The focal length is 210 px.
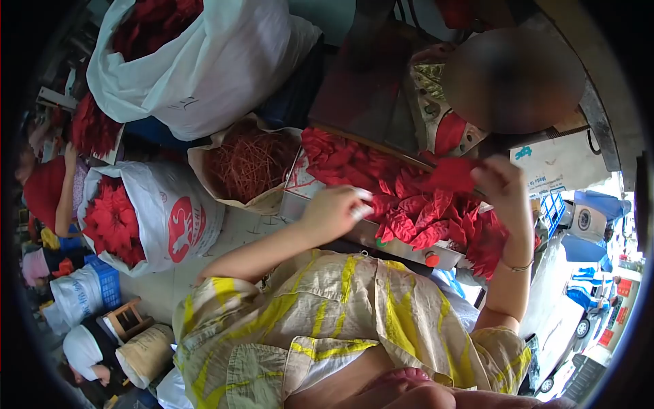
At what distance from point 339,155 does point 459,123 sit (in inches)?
10.23

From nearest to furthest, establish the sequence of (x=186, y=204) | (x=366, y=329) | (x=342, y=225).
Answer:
(x=366, y=329) → (x=342, y=225) → (x=186, y=204)

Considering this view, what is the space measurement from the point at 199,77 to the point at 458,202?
56.5cm

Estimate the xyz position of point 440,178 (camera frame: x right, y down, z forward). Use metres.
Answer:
(0.173, -0.041, 0.298)

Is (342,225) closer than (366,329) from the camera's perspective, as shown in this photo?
No

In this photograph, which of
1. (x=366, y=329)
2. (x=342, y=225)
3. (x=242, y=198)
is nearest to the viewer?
(x=366, y=329)

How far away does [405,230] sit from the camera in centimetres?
44.3

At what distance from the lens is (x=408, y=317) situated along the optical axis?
9.03 inches

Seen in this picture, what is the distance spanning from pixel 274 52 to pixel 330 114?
229 millimetres

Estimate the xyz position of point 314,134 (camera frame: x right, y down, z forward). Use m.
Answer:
(-0.038, -0.156, 0.447)

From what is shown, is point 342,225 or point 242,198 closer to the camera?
point 342,225

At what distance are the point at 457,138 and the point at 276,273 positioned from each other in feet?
1.490

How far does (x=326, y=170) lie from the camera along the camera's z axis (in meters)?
0.446

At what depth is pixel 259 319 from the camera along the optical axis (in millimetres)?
212

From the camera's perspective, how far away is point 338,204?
0.344 meters

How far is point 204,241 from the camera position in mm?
916

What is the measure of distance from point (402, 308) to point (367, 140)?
280 millimetres

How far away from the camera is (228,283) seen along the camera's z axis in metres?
0.269

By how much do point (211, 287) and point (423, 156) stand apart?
1.270 feet

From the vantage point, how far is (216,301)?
0.234 meters

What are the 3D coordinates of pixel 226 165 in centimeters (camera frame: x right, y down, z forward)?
(-33.1, -12.2, 59.5)

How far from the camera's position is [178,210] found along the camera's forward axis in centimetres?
62.5
